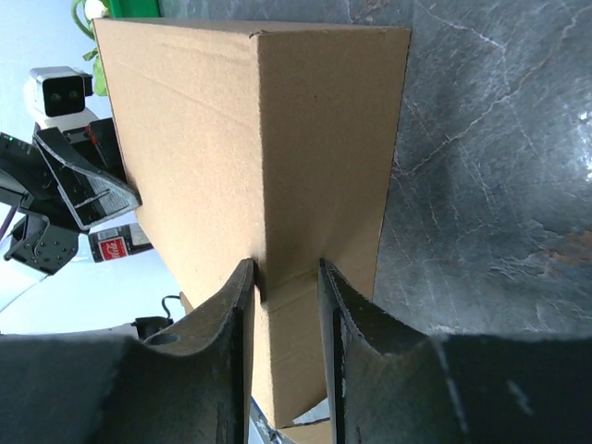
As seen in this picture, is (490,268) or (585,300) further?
(490,268)

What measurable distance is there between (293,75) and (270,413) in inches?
6.24

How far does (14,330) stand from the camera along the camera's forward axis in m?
0.842

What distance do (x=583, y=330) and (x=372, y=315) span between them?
2.29 inches

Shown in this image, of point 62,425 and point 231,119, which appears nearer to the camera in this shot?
point 62,425

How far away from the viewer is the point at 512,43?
3.70 inches

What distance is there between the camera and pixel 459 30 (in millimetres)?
106

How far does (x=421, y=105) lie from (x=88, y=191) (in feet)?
1.076

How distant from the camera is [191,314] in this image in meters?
0.091

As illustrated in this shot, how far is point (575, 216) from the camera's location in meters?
0.090

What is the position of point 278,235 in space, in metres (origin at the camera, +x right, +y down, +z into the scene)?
(-0.005, 0.005, 0.128)

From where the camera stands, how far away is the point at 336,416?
9.9 centimetres

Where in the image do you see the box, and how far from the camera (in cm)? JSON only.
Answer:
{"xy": [325, 138], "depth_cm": 12.1}

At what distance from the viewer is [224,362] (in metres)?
0.071

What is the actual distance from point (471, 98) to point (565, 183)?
0.036 m

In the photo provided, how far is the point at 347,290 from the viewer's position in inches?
4.20

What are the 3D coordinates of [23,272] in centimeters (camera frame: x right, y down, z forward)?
(-33.5, 6.2, 44.2)

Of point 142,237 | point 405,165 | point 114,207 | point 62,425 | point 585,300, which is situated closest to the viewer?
point 62,425
